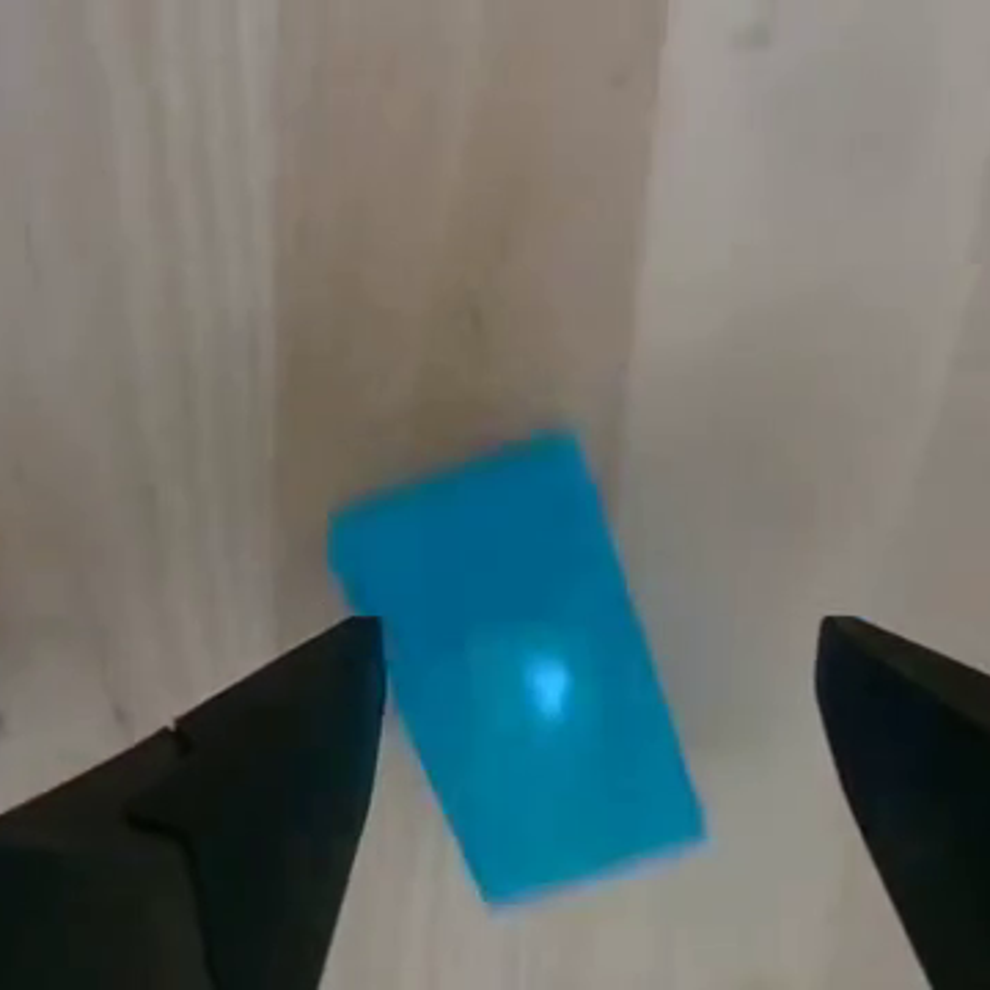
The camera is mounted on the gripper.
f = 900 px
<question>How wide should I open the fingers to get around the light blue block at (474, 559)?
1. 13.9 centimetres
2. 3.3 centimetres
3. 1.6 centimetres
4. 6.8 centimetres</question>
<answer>2. 3.3 centimetres</answer>
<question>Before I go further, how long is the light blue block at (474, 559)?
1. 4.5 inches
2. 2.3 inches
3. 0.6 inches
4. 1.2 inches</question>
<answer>2. 2.3 inches</answer>
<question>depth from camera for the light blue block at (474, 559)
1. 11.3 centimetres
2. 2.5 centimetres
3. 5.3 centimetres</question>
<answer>1. 11.3 centimetres</answer>
